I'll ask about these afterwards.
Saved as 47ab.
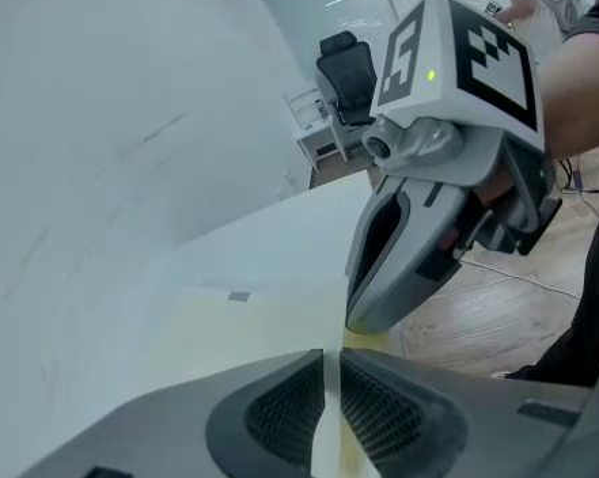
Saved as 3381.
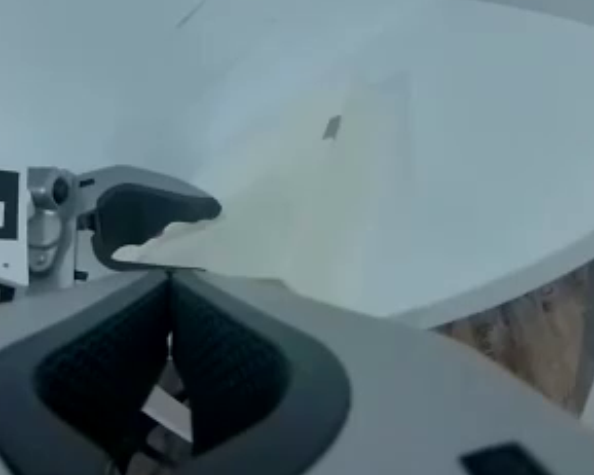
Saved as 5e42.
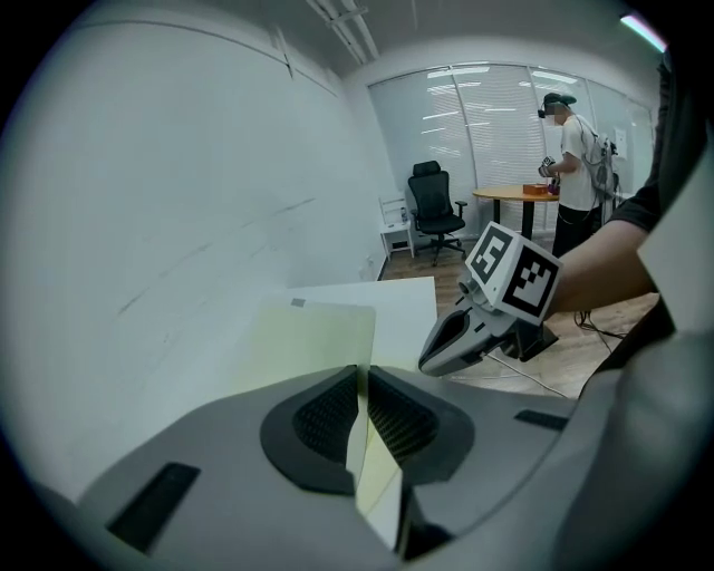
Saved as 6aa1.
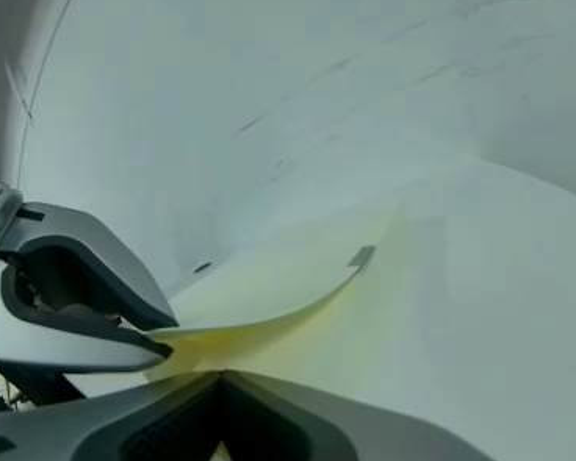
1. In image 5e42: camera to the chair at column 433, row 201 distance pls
197.1 centimeters
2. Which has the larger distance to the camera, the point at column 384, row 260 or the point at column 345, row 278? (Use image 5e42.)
The point at column 384, row 260
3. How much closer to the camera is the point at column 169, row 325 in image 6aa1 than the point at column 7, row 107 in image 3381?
68.0 centimeters
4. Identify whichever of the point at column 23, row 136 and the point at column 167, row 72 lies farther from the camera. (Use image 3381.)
The point at column 23, row 136
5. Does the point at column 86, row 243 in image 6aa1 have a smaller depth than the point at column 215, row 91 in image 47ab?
Yes
